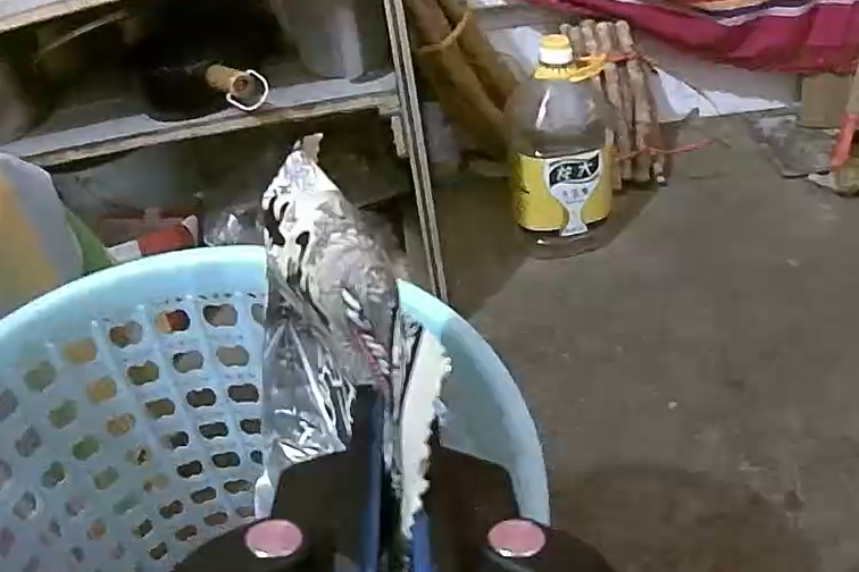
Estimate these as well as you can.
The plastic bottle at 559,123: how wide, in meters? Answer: 0.155 m
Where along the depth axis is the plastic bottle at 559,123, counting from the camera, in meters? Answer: 0.992 m
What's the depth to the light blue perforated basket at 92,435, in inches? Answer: 12.2 in
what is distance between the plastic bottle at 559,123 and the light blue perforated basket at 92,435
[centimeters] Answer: 82.4 cm
